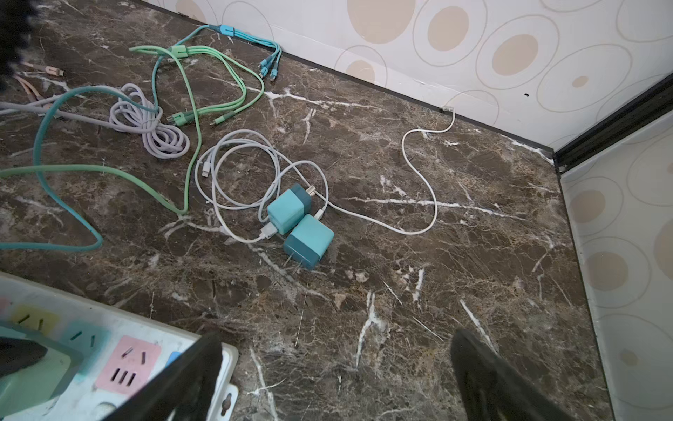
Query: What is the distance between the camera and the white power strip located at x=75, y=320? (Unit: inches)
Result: Approximately 7.5 inches.
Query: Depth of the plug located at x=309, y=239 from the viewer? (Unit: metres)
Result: Approximately 0.256 metres.
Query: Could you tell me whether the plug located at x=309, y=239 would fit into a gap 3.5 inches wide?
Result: Yes.
